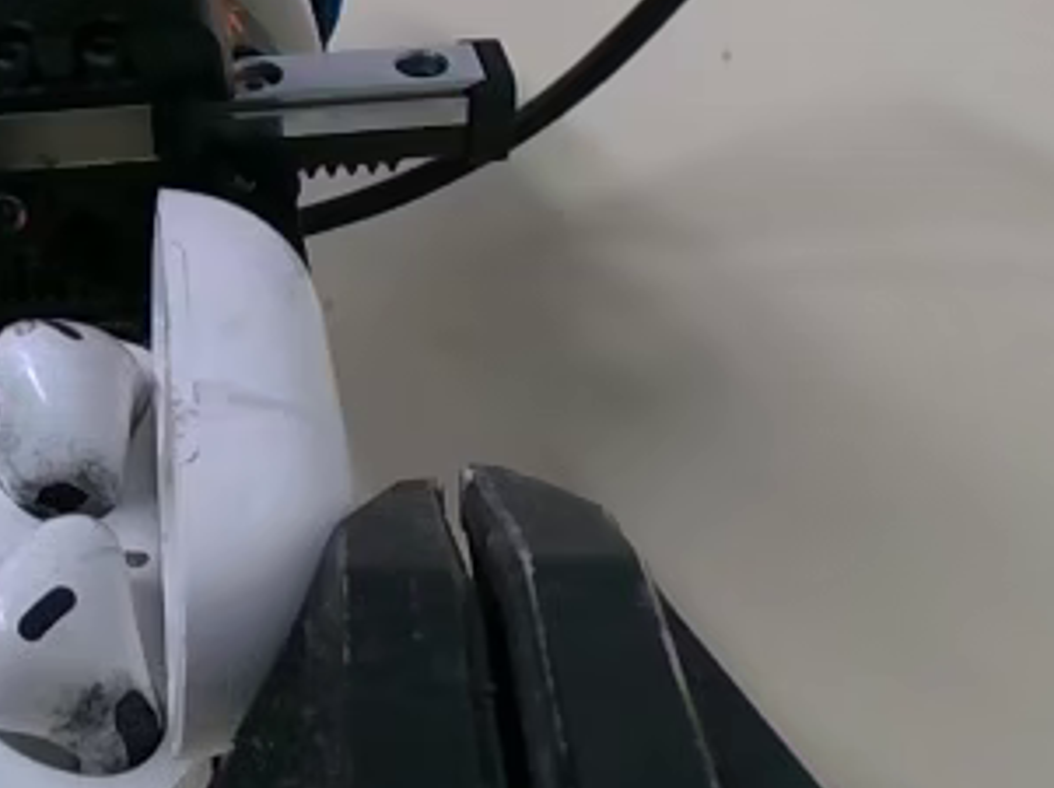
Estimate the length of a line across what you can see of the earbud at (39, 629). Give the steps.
True size ≈ 1.5 cm
Edges: (20, 548), (71, 763)
Apparent size = √((71 − 20)² + (763 − 548)²) = 221 px
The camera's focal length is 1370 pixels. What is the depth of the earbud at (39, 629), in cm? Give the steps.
Distance from the camera = focal length × true size ÷ apparent size = 1370 × 1.5 ÷ 221 = 9.3 cm
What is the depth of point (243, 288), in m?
0.110
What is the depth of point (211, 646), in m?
0.086
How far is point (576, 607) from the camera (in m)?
0.072
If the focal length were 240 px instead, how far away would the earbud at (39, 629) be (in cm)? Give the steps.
Distance from the camera = focal length × true size ÷ apparent size = 240 × 1.5 ÷ 221 = 1.6 cm
